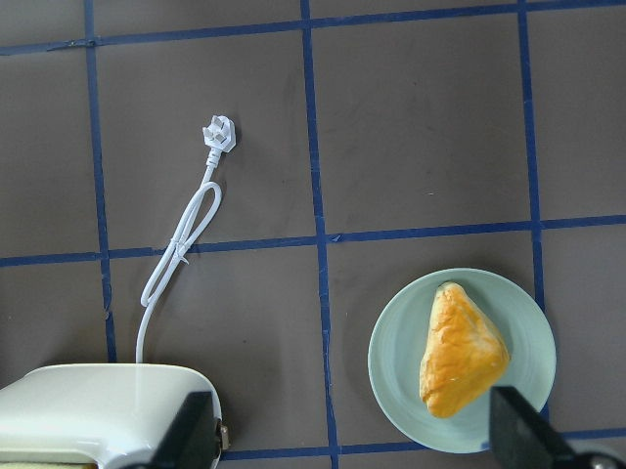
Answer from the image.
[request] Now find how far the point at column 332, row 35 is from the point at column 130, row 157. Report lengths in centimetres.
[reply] 26.2 centimetres
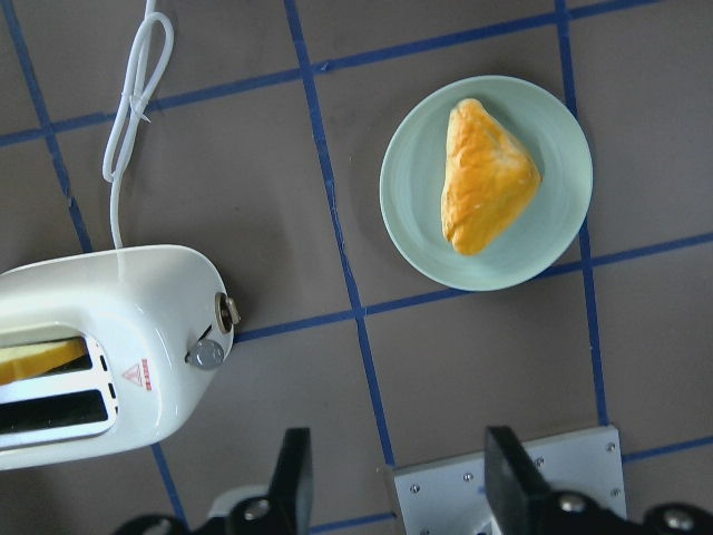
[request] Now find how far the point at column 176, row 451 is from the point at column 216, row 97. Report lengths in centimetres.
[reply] 37.1 centimetres
